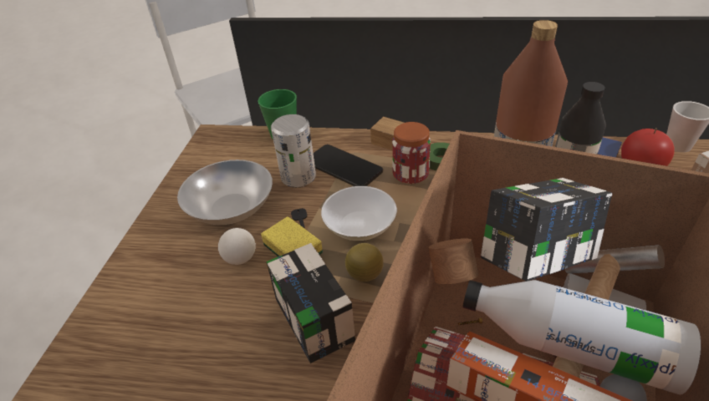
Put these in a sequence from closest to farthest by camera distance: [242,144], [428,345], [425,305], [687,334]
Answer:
[687,334] < [428,345] < [425,305] < [242,144]

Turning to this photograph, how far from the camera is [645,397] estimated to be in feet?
1.504

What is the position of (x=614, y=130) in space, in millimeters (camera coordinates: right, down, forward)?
(685, -184, 1318)

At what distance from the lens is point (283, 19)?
1253mm

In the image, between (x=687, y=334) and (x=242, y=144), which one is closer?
(x=687, y=334)

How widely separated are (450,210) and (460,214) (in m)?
0.028

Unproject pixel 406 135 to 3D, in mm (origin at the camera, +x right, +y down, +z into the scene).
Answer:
(90, -112, 862)

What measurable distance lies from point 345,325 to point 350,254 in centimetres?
11.9

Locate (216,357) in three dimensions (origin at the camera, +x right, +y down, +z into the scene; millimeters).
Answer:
(-184, 210, 665)

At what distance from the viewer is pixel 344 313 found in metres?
0.622

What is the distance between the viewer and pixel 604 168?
59.2 centimetres

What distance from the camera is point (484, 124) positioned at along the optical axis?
1.362 meters

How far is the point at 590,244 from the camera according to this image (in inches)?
21.51

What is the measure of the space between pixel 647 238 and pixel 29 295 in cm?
207.3

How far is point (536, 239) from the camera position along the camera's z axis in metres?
0.485

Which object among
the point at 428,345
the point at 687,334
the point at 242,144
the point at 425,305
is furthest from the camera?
the point at 242,144

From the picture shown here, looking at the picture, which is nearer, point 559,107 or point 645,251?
point 645,251

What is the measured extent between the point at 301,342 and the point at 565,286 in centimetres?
36.5

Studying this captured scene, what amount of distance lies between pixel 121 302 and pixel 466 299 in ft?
1.720

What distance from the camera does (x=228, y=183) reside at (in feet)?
3.041

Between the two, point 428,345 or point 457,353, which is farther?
point 428,345

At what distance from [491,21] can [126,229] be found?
1.718 metres

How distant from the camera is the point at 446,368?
51.8cm
